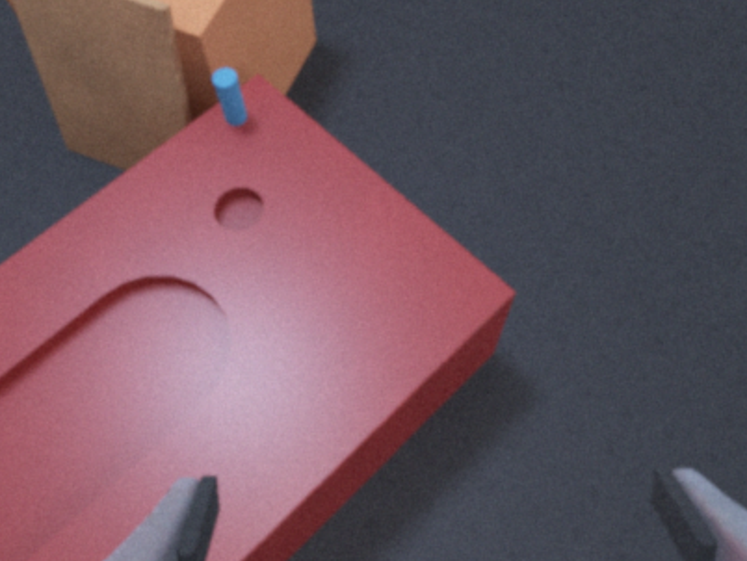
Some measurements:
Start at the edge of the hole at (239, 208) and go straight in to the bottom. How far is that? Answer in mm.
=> 7
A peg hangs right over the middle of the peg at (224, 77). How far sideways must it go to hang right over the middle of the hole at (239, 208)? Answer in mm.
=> 40
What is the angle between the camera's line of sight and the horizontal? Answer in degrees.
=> 65
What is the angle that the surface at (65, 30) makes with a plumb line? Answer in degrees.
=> 11
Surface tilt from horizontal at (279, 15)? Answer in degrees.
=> 90
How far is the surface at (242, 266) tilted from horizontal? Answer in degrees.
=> 0
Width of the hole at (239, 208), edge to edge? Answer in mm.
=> 18
